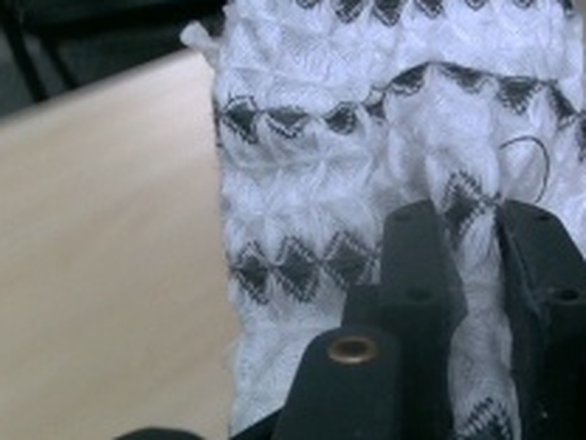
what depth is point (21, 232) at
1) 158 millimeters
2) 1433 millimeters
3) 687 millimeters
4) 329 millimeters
4
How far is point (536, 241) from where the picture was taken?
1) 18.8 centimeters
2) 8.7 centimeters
2
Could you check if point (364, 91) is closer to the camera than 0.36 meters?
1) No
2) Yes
2
